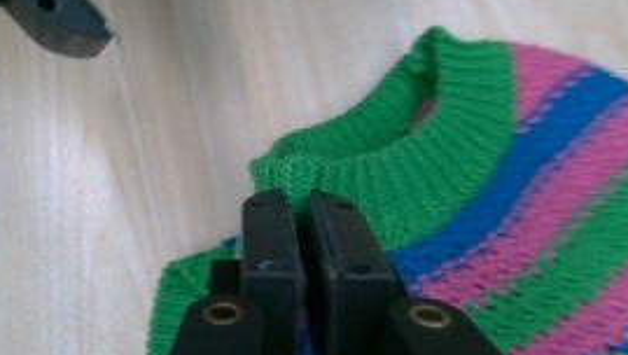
From the camera, how far is the point at (x=220, y=248)?
About 15.7 cm
Quick sanity check: the point at (x=285, y=216) more than 5 cm out from the camera? (yes/no)
Yes
How far from the camera would you say the point at (x=318, y=318) is?
About 8.2 cm
distance from camera to the point at (x=594, y=288)?
About 12.4 cm
Could you check which is nearer to the camera, the point at (x=519, y=127) or the point at (x=269, y=218)?
The point at (x=269, y=218)
What depth does the camera see the point at (x=22, y=230) at?
About 15.5 cm
